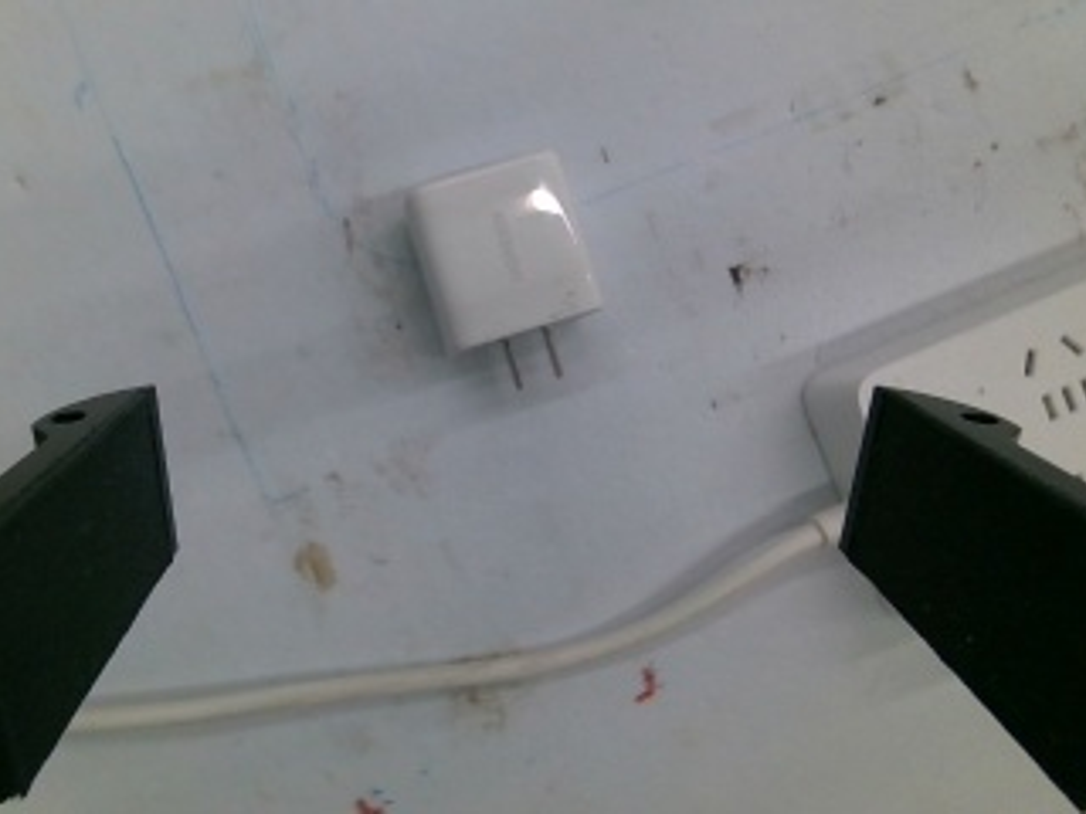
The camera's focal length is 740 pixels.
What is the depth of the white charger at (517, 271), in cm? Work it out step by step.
True span: about 4.6 cm
Endpoints: (434, 296), (587, 251)
Span in pixels = sqrt((587 - 434)^2 + (296 - 251)^2) = 159 px
Distance from the camera = focal length * true span / span in pixels = 740 * 4.6 / 159 = 21.4 cm
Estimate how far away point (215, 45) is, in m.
0.231
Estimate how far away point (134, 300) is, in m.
0.229
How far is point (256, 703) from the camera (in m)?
0.224
